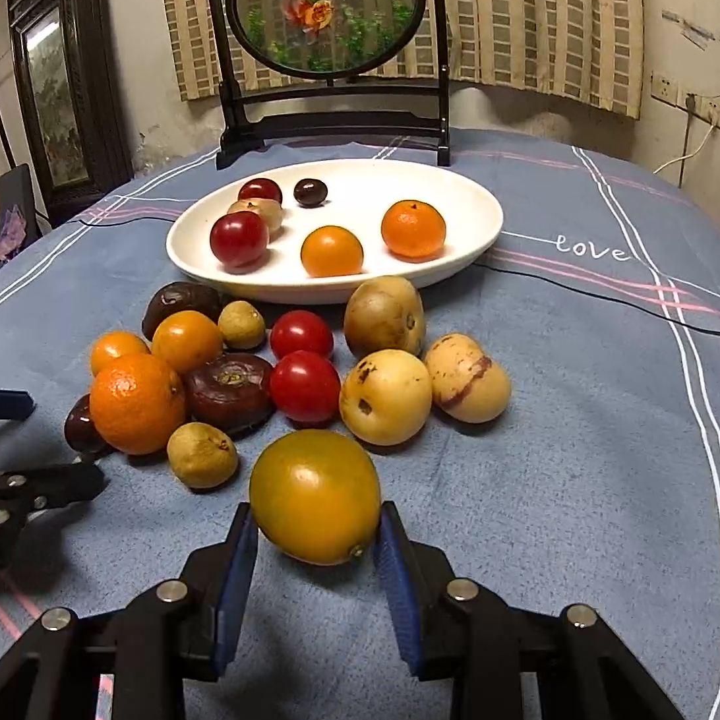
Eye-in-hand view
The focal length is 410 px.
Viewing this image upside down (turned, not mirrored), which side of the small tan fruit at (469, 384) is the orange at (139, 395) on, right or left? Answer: right
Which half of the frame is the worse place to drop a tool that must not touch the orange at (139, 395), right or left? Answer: left
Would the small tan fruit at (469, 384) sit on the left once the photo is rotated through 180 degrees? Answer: yes
